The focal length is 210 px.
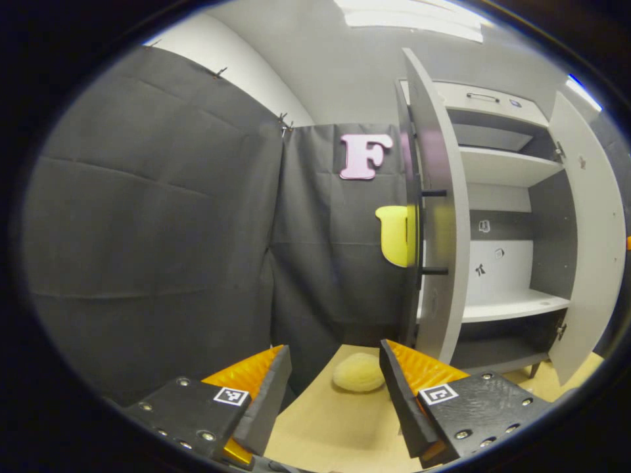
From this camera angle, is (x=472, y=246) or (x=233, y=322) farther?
(x=233, y=322)

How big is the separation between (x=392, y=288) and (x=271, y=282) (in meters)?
0.56

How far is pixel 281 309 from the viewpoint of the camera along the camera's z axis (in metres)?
0.98

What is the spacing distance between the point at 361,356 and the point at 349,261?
0.44 meters

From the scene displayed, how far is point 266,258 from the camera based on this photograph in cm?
99.9

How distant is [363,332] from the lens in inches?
32.76

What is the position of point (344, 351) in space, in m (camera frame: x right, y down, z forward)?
(0.120, 0.576, 0.796)

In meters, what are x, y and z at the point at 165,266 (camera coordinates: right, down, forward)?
(-0.475, 0.103, 0.535)

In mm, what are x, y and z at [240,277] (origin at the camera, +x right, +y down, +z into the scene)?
(-325, 197, 847)

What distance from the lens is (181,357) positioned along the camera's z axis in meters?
0.49

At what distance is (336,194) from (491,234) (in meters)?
0.68

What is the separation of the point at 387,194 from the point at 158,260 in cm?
90.8

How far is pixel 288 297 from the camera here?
0.97m

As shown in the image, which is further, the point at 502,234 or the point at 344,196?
the point at 344,196

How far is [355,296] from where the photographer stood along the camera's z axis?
859 millimetres

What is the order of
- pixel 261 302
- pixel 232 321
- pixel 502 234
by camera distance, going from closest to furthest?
pixel 502 234, pixel 232 321, pixel 261 302

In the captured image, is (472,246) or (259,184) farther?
(259,184)

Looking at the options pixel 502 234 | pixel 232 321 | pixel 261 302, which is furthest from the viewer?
pixel 261 302

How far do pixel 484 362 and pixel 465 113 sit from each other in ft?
2.81

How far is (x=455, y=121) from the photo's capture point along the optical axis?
1.491ft

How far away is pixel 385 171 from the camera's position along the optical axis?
0.86m

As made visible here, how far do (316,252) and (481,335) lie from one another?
81.5cm

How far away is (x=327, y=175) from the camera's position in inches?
36.77
